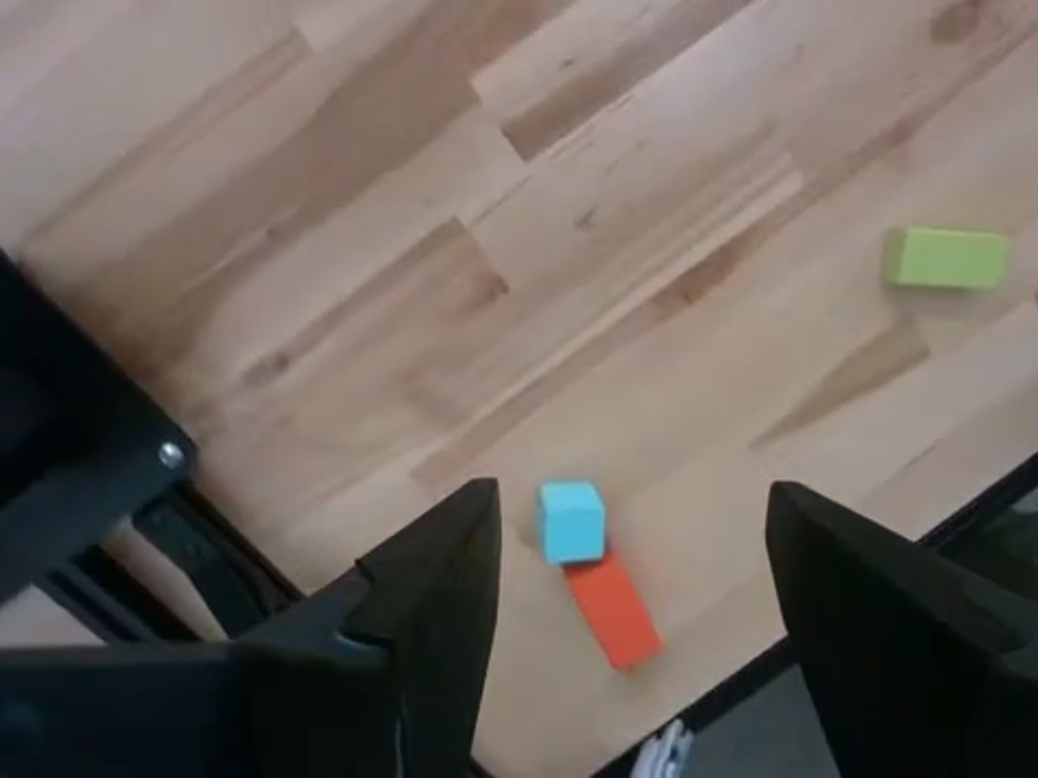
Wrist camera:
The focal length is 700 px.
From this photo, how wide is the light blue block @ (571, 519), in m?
Probably around 0.032 meters.

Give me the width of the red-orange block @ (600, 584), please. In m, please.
About 0.030 meters.

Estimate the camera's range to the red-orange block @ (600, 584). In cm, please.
36.5 centimeters, roughly.

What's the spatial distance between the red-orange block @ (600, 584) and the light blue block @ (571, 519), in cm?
They're about 4.2 centimeters apart.

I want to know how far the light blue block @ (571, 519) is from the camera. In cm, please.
I'd say 35.0 centimeters.

